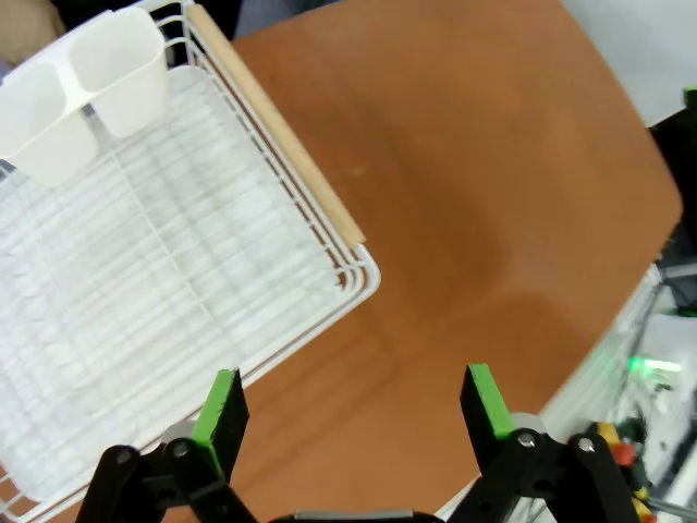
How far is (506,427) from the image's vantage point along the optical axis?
102mm

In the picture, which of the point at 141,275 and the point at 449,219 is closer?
the point at 141,275

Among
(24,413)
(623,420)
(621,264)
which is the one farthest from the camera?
(623,420)

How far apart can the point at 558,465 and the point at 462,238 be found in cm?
34.9

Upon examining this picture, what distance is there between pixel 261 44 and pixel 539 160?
0.37 meters

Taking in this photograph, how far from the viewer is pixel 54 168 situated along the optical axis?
263 mm

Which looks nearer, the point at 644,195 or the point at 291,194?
the point at 291,194

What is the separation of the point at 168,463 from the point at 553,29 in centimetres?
71.9

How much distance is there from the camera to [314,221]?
0.38m

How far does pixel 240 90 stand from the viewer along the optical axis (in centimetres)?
24.5

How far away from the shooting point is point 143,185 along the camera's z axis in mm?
351

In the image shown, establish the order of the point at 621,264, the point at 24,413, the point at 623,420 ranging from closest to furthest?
the point at 24,413, the point at 621,264, the point at 623,420

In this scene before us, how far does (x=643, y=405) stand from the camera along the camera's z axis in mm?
583

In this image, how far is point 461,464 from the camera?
399 millimetres

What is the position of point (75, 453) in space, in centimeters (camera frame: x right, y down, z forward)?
(-27.2, 18.6, 29.7)

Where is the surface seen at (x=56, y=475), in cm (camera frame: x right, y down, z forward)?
(-30.1, 21.5, 28.5)

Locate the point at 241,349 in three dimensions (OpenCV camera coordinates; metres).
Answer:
(-0.100, 0.076, 0.355)

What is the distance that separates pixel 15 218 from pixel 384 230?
40.4 centimetres

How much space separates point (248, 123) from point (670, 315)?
31.64 inches

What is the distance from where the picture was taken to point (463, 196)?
42.7 cm

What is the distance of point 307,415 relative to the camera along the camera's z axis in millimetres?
364

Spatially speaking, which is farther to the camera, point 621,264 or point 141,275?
point 621,264

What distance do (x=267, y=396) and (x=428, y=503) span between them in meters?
0.22
